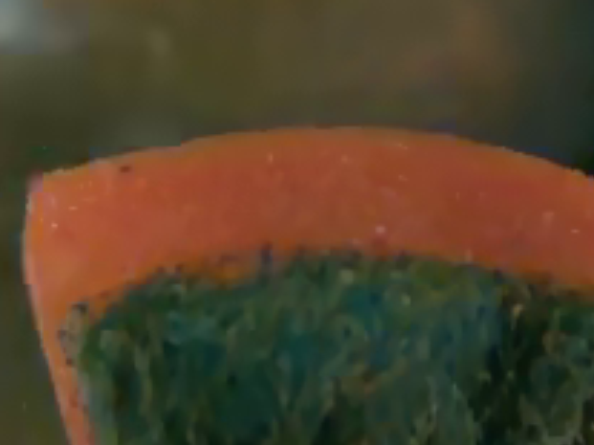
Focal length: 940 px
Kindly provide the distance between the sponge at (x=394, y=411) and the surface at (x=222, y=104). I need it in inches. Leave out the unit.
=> 5.1
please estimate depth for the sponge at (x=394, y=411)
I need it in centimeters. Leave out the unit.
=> 6.6
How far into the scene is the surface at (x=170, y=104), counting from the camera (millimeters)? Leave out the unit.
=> 188
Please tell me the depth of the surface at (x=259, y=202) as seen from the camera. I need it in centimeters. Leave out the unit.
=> 7.3
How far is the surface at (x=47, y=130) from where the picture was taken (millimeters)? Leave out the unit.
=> 185
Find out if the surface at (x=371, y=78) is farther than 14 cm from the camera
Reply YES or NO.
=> YES.
